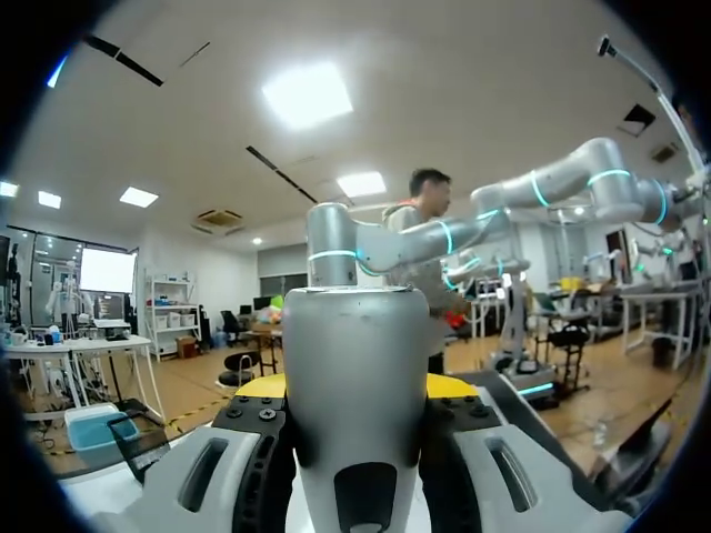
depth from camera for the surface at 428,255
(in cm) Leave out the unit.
59
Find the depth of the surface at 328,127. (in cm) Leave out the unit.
194
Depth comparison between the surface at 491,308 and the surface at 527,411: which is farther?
surface at 491,308
